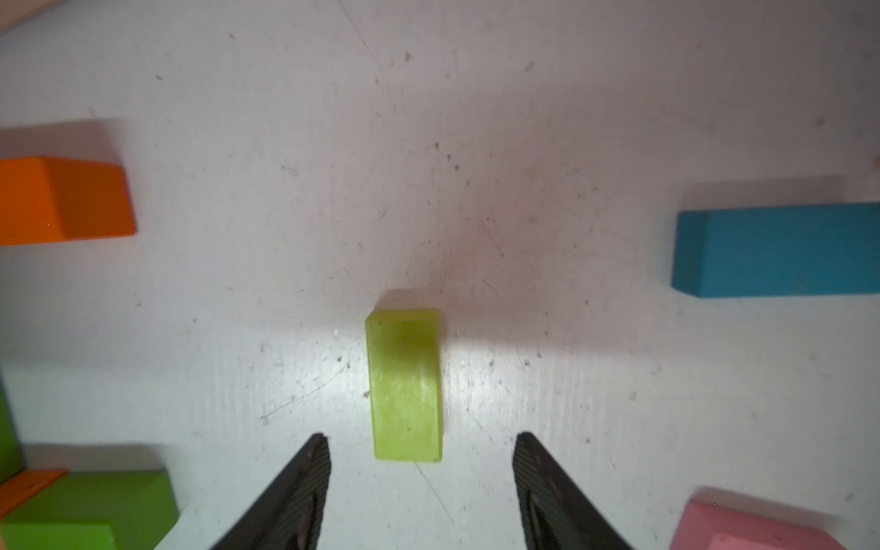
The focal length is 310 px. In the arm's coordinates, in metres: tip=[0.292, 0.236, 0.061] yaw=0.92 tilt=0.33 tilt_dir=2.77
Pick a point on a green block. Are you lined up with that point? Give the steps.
Green block: at (401, 331)
Spot straight below the gripper: (437, 391)
Error right in the image ≈ -0.015 m
Error up in the image ≈ 0.024 m
Image right, in the arm's axes = (cos(yaw), sin(yaw)) = (cos(0.92), sin(0.92)) = (0.606, 0.796)
Image up, in the arm's axes = (-sin(yaw), cos(yaw)) = (-0.796, 0.606)
Move = error right × image right + error up × image up = -0.015 × (0.606, 0.796) + 0.024 × (-0.796, 0.606) = (-0.028, 0.003) m
Target = tip + move = (0.292, 0.236) + (-0.028, 0.003) = (0.264, 0.239) m
Distance to move = √((-0.028)² + 0.003²) = 0.028 m
Lined up (within 0.02 m)? 0.028 ≥ 0.02, so no
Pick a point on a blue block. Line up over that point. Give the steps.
Blue block: at (719, 249)
Spot straight below the gripper: (437, 391)
Error right in the image ≈ 0.100 m
Error up in the image ≈ 0.056 m
Image right, in the arm's axes = (cos(yaw), sin(yaw)) = (cos(0.92), sin(0.92)) = (0.606, 0.796)
Image up, in the arm's axes = (-sin(yaw), cos(yaw)) = (-0.796, 0.606)
Move = error right × image right + error up × image up = 0.100 × (0.606, 0.796) + 0.056 × (-0.796, 0.606) = (0.016, 0.114) m
Target = tip + move = (0.292, 0.236) + (0.016, 0.114) = (0.308, 0.350) m
Distance to move = √(0.016² + 0.114²) = 0.115 m
Already lined up (within 0.02 m)? 0.115 ≥ 0.02, so no
